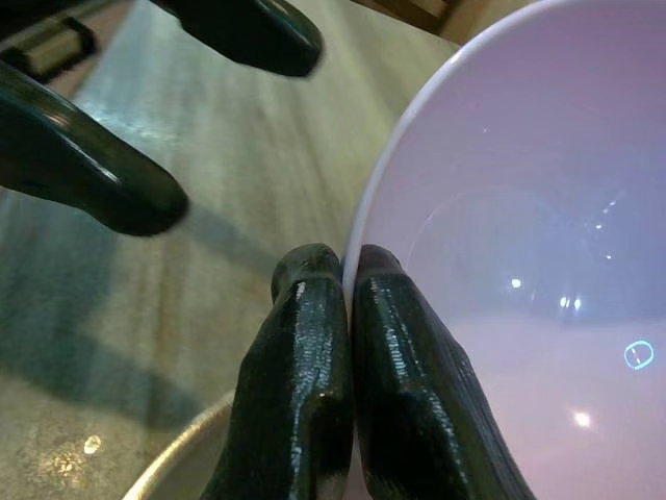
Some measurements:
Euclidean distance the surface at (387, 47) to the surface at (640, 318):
401 mm
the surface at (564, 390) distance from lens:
132 mm
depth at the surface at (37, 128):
84 mm
